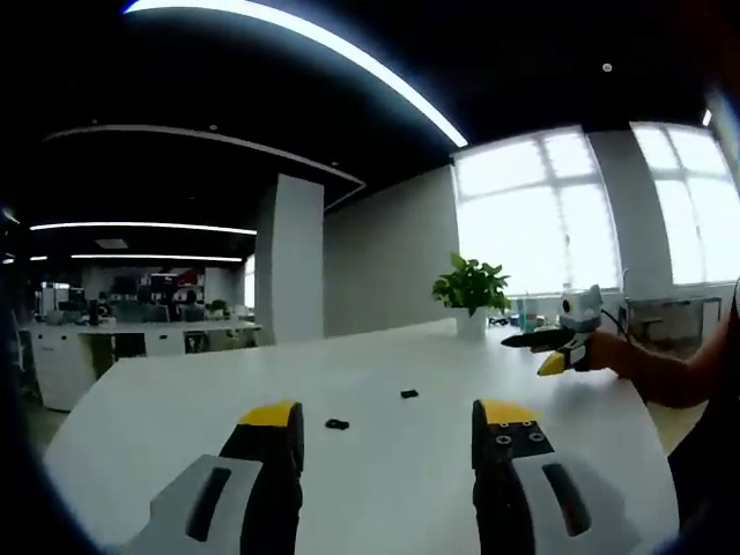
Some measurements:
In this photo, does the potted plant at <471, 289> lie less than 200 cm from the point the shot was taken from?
Yes.
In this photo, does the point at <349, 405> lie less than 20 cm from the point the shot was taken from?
No.
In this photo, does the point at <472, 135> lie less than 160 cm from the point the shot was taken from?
No.
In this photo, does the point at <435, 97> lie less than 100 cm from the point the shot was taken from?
No.
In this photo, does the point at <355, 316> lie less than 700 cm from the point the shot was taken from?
Yes.
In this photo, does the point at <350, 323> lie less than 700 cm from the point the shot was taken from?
Yes.
